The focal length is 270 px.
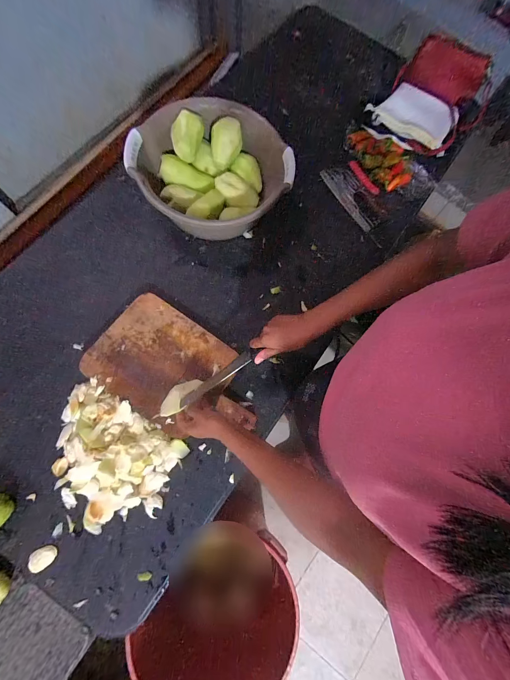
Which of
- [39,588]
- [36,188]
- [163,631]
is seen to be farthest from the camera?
[36,188]

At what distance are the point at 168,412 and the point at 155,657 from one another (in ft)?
2.312

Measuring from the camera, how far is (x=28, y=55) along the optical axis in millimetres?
932

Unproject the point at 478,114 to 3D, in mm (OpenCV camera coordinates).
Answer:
(743, -738, 927)

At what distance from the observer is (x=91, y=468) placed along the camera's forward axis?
1.731 feet

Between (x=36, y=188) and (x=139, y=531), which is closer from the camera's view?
(x=139, y=531)

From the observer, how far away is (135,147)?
65.8 centimetres

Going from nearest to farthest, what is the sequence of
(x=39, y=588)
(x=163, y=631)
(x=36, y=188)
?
1. (x=39, y=588)
2. (x=163, y=631)
3. (x=36, y=188)

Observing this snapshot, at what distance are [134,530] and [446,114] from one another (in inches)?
58.15

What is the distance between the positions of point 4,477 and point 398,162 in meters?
1.321

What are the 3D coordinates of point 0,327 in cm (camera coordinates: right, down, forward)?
(-59.3, -2.4, 63.2)

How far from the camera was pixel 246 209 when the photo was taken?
72.7 cm

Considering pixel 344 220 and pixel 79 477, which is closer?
pixel 79 477

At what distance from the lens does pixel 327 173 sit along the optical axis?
2.761ft

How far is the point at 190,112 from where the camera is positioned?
682mm

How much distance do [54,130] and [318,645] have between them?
2.522 metres

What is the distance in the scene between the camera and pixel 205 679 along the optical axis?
2.109 feet

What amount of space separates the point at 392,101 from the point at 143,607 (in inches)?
59.32

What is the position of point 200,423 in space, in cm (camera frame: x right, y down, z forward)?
(-9.9, 15.7, 47.9)

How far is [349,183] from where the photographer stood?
0.842m

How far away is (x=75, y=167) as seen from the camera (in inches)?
51.89

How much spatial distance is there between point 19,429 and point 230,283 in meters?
0.583

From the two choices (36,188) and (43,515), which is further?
(36,188)
